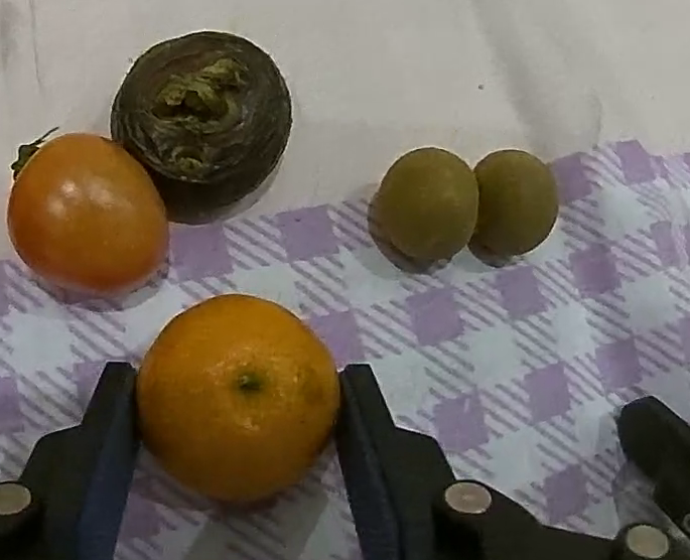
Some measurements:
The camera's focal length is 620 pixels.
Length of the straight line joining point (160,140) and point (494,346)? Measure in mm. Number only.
93
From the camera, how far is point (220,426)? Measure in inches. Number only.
4.1
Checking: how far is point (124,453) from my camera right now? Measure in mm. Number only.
100
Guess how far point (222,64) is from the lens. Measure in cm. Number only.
12.5
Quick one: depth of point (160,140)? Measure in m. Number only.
0.123
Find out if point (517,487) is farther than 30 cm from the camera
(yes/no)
No
